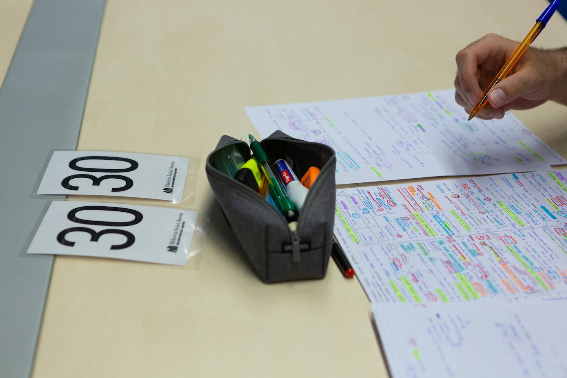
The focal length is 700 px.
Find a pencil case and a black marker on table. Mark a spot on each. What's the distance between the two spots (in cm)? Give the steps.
Pencil case: at (268, 221), depth ≈ 50.9 cm
Black marker on table: at (341, 259), depth ≈ 54.8 cm
Gap across the image ≈ 6.4 cm
Depth gap = 54.8 - 50.9 = 3.9 cm
Total distance = sqrt(gap across the image^2 + depth gap^2) = sqrt(6.4^2 + 3.9^2) = 7.5 cm
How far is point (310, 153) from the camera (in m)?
0.578
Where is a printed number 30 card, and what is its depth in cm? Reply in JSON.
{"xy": [116, 231], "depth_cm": 56.2}
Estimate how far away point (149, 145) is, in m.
0.664
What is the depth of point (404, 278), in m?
0.538
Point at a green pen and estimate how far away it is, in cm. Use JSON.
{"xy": [273, 181], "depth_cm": 56.2}
